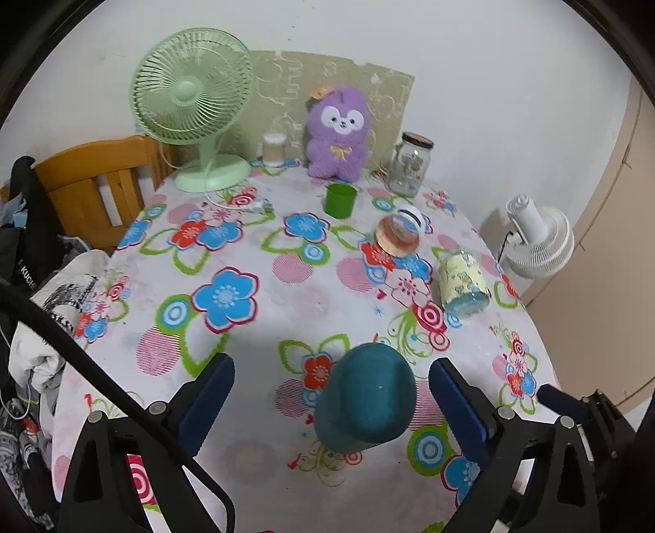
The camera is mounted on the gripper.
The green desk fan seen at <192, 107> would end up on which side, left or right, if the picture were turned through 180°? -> right
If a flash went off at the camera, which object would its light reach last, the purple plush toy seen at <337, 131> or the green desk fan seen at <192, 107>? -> the purple plush toy
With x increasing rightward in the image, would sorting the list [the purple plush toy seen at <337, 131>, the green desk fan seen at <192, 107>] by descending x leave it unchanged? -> yes
